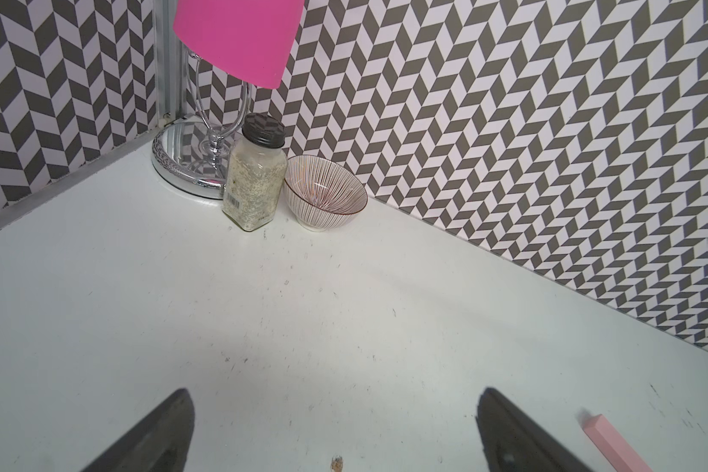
(1) how far ahead along the gripper direction is the spice jar
No need to be exact.
Solution: Approximately 23 cm
(2) does the chrome stand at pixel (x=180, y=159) fall within 20 cm of gripper tips
Solution: No
(3) What is the two-direction offset between the gripper axis and the spice jar? No need to be exact.
Solution: Left 7 cm / up 1 cm
(4) how far do I still have to push forward to be even with the striped bowl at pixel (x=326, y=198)
No need to be exact.
Solution: Approximately 33 cm
